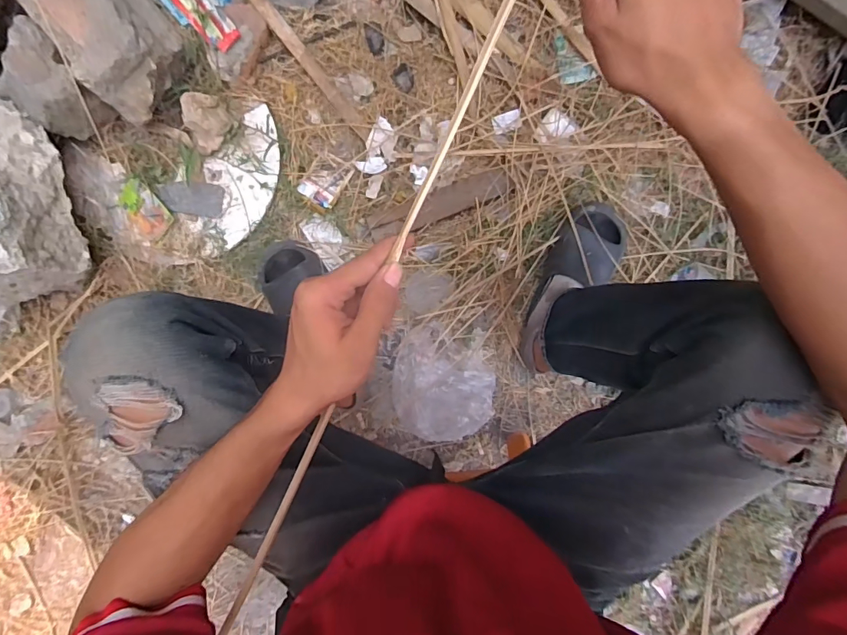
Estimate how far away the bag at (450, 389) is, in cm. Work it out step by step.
Opposite edges: (435, 321), (435, 442)
True size ~ 23.2 cm
Size in the image = 442 - 321 = 121 px
Focal length ~ 440 px
Depth = focal length * true size / size in the image = 440 * 23.2 / 121 = 84.4 cm
